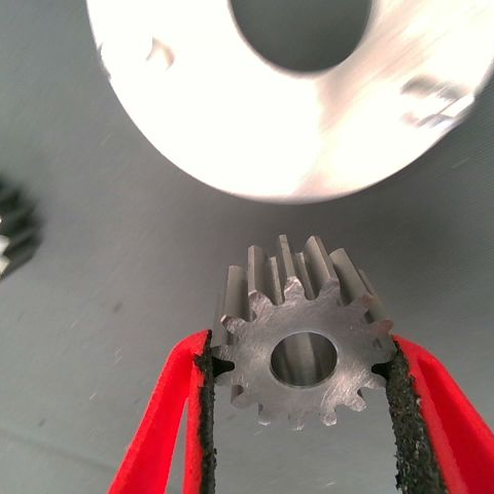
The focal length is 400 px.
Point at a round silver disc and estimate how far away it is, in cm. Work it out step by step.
Pixel: (235, 144)
Opposite edges: (119, 101), (473, 101)
Apparent span = 473 - 119 = 354 px
True span ≈ 12.2 cm
Distance from the camera = focal length * true span / apparent span = 400 * 12.2 / 354 = 13.8 cm
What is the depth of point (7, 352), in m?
0.186
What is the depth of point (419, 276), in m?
0.168
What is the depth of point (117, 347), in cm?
18.3
